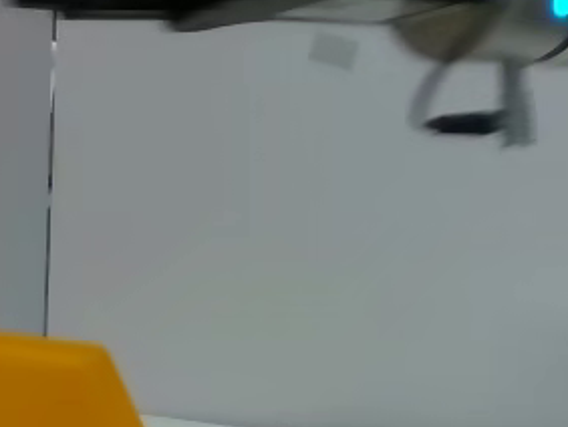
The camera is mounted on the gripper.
Operator: Estimate the distance from the camera to the point at 166,75. Give it in centimeters.
Robot: 84.0cm
Operator: Camera-to-point at 313,254 range, in centimeters?
Robot: 83.1cm
Operator: What's the distance to the point at 176,45 from the camera position, in centimeters?
Robot: 83.6cm
Operator: How far from the camera would you say the point at 31,276 is, in centimeters?
Robot: 84.8cm
Operator: Estimate the distance that separates the point at 313,254 and the point at 166,75. Give it in centimeters.
Robot: 15.8cm
Operator: Please report the distance between the lens and the point at 401,321. Give it in centimeters.
Robot: 82.4cm
Operator: From this vantage point, how far off is the point at 403,75, in centimeters?
Robot: 81.1cm
